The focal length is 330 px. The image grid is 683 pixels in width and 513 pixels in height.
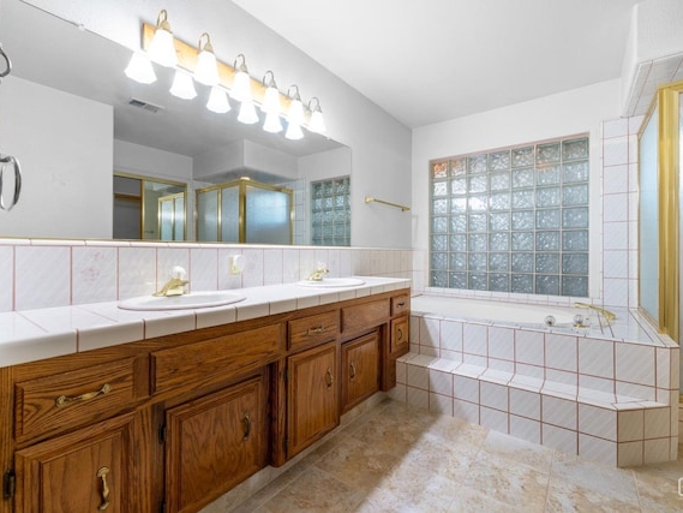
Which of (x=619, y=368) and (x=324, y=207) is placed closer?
(x=619, y=368)

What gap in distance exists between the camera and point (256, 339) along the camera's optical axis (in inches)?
47.3

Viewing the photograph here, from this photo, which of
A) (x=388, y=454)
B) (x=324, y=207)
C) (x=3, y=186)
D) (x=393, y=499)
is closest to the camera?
(x=3, y=186)

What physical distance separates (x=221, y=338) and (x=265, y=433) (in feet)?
1.65

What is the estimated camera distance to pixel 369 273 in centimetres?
278

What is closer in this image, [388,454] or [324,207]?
[388,454]

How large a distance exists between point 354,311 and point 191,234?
2.90 ft

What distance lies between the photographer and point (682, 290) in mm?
1859

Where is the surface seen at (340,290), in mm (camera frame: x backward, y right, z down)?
(-1645, -6, 167)

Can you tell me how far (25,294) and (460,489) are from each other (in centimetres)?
175

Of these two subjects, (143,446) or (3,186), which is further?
(3,186)

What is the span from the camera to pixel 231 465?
1.18m

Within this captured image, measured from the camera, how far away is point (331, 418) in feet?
5.20

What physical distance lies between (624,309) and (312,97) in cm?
272

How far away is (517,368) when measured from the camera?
1.96 metres

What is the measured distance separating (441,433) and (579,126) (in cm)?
254

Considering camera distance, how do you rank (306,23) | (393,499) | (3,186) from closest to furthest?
(3,186)
(393,499)
(306,23)

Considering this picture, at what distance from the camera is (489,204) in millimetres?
3112

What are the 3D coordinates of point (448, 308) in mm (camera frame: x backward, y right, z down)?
(-2988, 958, 464)

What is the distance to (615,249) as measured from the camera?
8.24 feet

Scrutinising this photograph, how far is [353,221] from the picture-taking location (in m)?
2.62

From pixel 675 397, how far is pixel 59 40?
117 inches

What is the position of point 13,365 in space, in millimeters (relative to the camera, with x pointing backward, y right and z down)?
(-680, -670, 224)
